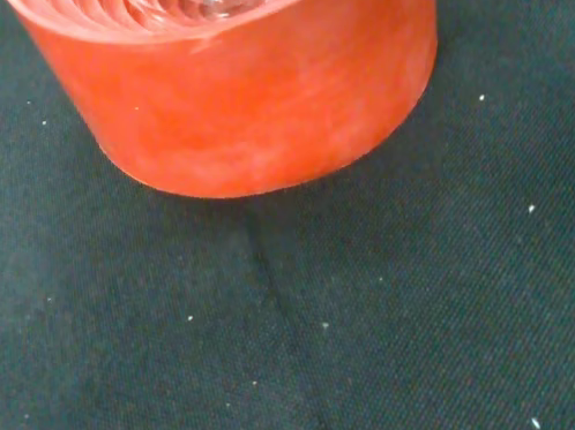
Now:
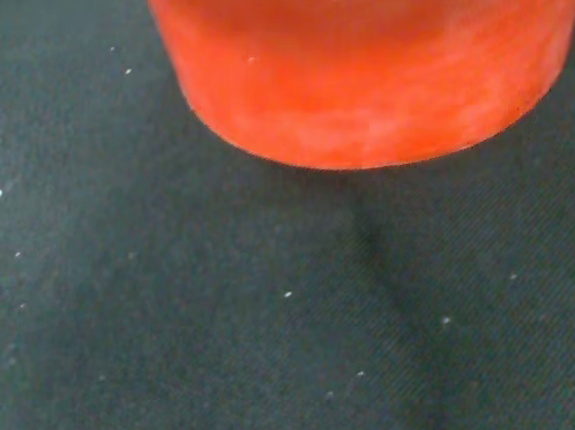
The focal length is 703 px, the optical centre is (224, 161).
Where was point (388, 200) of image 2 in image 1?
[278, 221]
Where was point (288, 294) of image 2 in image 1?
[190, 318]
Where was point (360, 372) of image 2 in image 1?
[254, 382]
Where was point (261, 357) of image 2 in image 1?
[168, 379]
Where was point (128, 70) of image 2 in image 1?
[44, 122]
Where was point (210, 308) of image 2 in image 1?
[123, 339]
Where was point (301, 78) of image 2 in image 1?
[182, 122]
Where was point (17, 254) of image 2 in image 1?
out of view
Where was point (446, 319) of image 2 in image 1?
[326, 324]
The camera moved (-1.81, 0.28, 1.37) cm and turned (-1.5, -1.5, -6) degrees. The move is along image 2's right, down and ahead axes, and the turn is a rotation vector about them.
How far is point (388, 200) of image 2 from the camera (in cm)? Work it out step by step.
Same point in image 1: (278, 221)
Lens distortion: small
Corrected for the turn = (278, 221) rotated by (1.5, 1.5, 6) degrees = (291, 209)
Disparity in x = 291 − 388 = -97 px
Pixels from centre = 291 − 224 = 67 px
Depth = (focal length × move right − pixels from centre × move ahead) ÷ disparity = (703 × (-1.81) − 67 × 1.37) ÷ (-97) = (-1272.43 − 91.79) ÷ (-97) = -1364.22 ÷ (-97) = 14.1 cm
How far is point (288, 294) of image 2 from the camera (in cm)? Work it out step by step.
Same point in image 1: (190, 318)
Lens distortion: small
Corrected for the turn = (190, 318) rotated by (1.5, 1.5, 6) degrees = (193, 295)
Disparity in x = 193 − 288 = -95 px
Pixels from centre = 193 − 224 = -31 px
Depth = (focal length × move right − pixels from centre × move ahead) ÷ disparity = (703 × (-1.81) − (-31) × 1.37) ÷ (-95) = (-1272.43 − (-42.47)) ÷ (-95) = -1229.96 ÷ (-95) = 12.9 cm
